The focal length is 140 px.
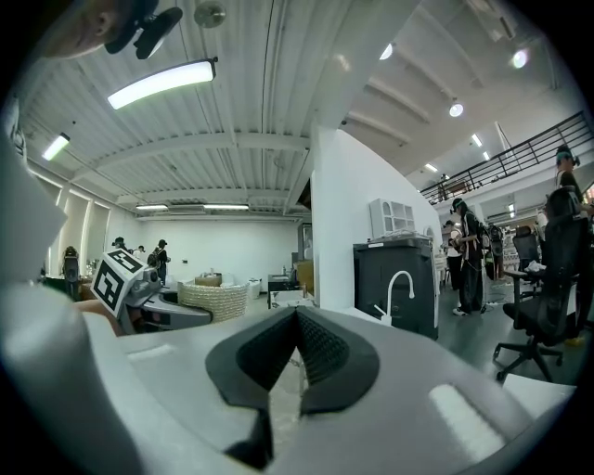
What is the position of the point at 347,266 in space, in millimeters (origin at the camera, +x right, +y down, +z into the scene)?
(404, 233, 1097)

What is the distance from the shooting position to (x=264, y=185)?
2.956m

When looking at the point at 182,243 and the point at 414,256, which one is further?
the point at 182,243

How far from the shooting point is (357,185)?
2.259m

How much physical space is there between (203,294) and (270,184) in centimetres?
307.9

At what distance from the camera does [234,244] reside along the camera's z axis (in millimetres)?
4150

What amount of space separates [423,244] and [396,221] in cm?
166.9

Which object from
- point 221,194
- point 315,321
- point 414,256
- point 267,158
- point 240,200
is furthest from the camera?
point 240,200

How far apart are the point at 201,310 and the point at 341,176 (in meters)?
1.343

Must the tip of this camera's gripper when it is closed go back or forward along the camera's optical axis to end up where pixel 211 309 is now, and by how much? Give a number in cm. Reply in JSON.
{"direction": "forward", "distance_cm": 6.8}

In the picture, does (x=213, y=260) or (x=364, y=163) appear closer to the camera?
(x=364, y=163)

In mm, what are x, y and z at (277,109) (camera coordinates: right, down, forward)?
(-234, -1442, 1230)

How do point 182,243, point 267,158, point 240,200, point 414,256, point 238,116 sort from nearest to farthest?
point 414,256 < point 238,116 < point 267,158 < point 240,200 < point 182,243

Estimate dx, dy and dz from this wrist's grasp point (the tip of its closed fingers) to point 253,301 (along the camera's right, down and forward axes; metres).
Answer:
(-1.203, 1.674, 3.462)

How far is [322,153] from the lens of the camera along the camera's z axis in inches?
47.13

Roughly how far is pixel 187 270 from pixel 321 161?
4.868m

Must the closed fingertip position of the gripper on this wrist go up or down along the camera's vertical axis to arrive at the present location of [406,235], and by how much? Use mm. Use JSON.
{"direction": "up", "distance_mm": 74}

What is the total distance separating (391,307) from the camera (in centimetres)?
79.4

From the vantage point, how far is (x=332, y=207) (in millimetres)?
1141

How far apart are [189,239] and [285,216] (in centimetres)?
319.9

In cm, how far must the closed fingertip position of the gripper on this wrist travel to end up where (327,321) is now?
3.6

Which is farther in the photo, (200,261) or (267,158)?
(200,261)

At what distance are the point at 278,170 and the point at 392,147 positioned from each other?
17.800 feet

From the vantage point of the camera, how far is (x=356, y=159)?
7.747ft

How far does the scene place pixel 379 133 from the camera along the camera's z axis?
4056mm

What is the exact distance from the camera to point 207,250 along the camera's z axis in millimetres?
3963

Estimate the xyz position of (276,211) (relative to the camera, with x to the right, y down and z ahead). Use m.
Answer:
(-0.687, -0.821, 4.326)
